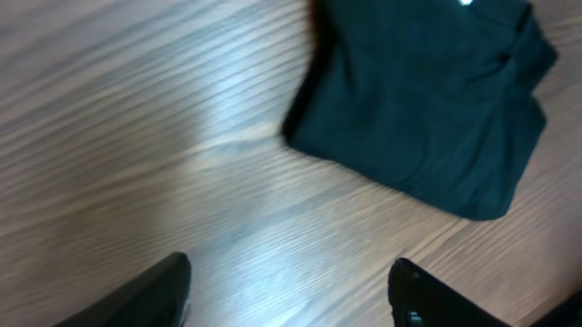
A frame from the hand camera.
If the jaws kept going straight ahead, would they pass within 5cm of the dark fabric seen at <415, 109>? Return a boolean. -> False
How far should I advance the hand so its fingertips are level with the dark fabric seen at <415, 109>? Give it in centimetres. Roughly is fine. -> The remaining forward travel before the fingers are even with the dark fabric seen at <415, 109> is 19cm.
